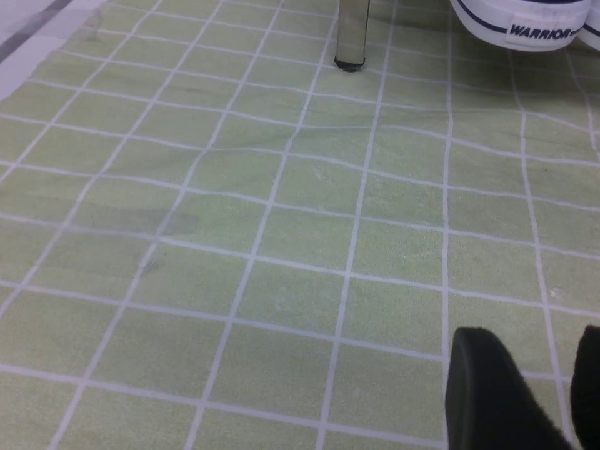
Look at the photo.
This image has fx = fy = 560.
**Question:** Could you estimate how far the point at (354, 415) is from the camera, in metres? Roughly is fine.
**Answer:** 0.22 metres

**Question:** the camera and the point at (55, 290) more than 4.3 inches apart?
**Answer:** yes

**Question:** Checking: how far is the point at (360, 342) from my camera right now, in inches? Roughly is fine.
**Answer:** 10 inches

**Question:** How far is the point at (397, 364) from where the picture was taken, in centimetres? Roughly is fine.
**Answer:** 24 centimetres

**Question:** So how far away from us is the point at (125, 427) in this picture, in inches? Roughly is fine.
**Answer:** 9 inches

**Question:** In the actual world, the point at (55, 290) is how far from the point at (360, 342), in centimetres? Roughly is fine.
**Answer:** 14 centimetres

